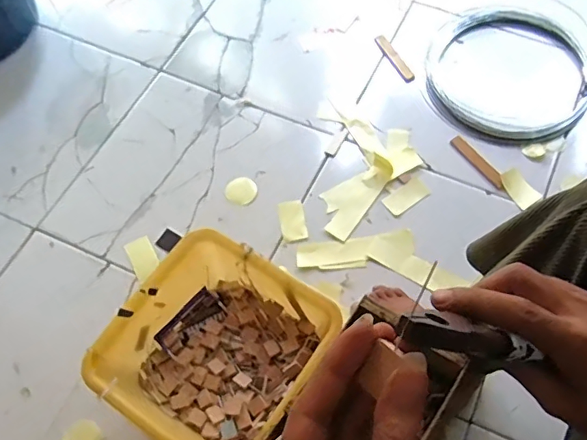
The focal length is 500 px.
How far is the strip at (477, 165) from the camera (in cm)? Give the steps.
Endpoints: (451, 139), (504, 189)
Actual size ≈ 13.8 cm
Size in the image = √((504 - 451)² + (189 - 139)²) = 73 px
Depth = focal length × actual size / size in the image = 500 × 13.8 / 73 = 94.5 cm
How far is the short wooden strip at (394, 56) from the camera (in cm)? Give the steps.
Endpoints: (376, 36), (412, 82)
Actual size ≈ 12.2 cm
Size in the image = √((412 - 376)² + (82 - 36)²) = 58 px
Depth = focal length × actual size / size in the image = 500 × 12.2 / 58 = 105.2 cm
